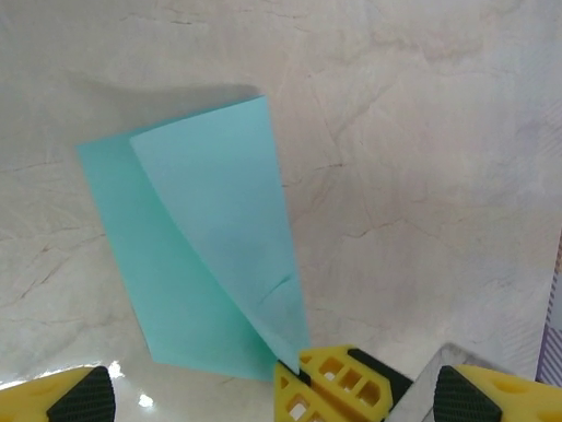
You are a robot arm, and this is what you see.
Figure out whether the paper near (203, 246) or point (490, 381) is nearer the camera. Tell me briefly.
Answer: It looks like point (490, 381) is nearer.
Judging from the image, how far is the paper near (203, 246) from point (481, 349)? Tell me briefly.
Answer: 38.3 cm or so.
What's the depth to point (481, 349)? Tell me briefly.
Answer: Around 46.2 cm.
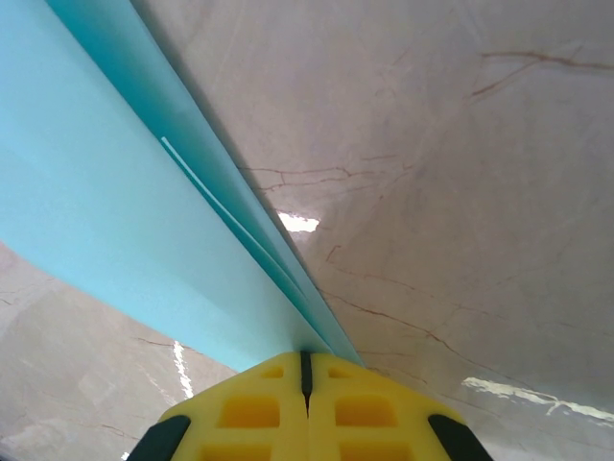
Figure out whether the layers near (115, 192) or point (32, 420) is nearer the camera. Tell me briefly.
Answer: It looks like the layers near (115, 192) is nearer.
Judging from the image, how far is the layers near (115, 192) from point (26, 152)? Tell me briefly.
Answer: 2.8 cm or so.
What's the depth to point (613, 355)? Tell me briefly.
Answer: Around 6.3 cm.
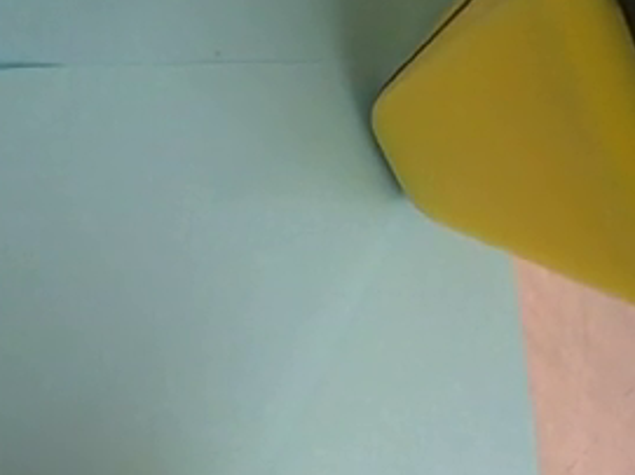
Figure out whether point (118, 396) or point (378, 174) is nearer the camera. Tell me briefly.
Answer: It looks like point (118, 396) is nearer.
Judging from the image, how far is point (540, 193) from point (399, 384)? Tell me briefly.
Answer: 3.4 cm or so.
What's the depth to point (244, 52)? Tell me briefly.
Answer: Around 9.6 cm.
